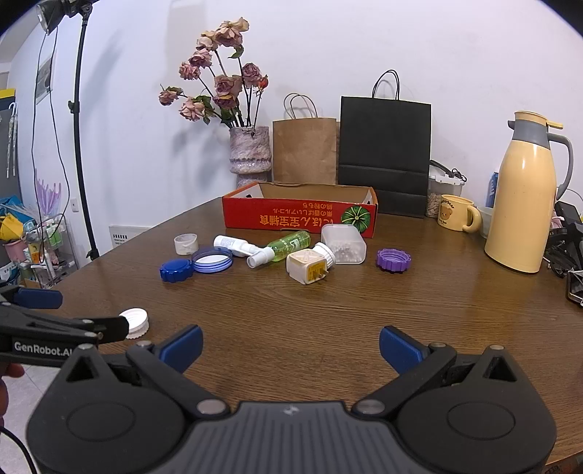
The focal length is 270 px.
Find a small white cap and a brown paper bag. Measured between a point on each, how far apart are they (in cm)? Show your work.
Small white cap: at (266, 254), depth ≈ 40.9 cm
Brown paper bag: at (304, 143), depth ≈ 75.7 cm
Difference across the image ≈ 35.3 cm
Depth difference = 75.7 − 40.9 = 34.8 cm
Distance = √(difference across the image² + depth difference²) = √(35.3² + 34.8²) = 49.6 cm
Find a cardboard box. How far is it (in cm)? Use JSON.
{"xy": [272, 206], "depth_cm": 54.9}
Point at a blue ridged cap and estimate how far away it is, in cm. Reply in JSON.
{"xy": [175, 270], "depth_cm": 37.4}
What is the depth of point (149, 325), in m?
0.281
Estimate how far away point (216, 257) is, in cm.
43.8
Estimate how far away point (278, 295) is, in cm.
34.4
